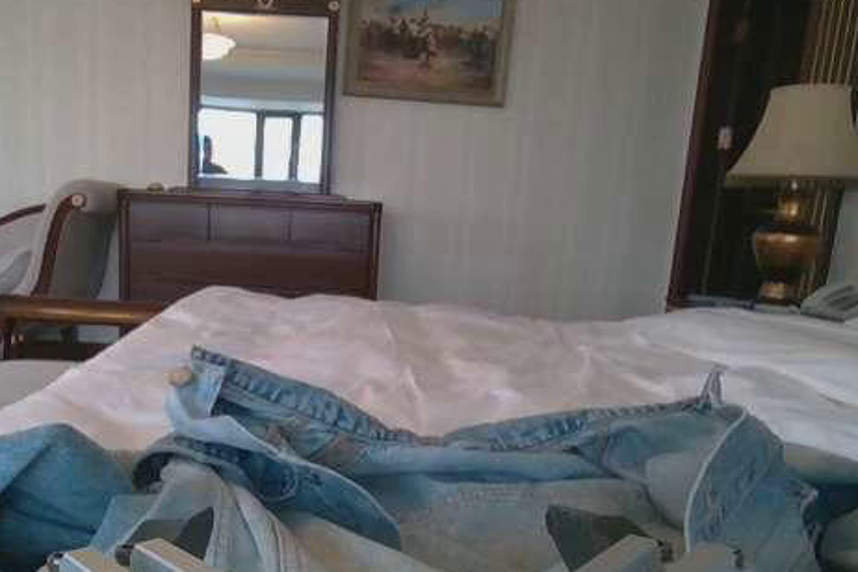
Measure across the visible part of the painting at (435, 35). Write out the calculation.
Real size ≈ 79.4 cm
Endpoints: (347, 28), (510, 41)
Size in pixels = sqrt((510 - 347)^2 + (41 - 28)^2) = 164 px
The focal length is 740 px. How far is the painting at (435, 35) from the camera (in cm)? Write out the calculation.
Distance = focal length * real size / size in pixels = 740 * 79.4 / 164 = 358.3 cm
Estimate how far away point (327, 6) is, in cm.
345.7
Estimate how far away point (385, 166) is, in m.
3.654
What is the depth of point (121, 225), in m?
3.208
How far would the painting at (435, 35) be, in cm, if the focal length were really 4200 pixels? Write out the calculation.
Distance = focal length * real size / size in pixels = 4200 * 79.4 / 164 = 2033.4 cm
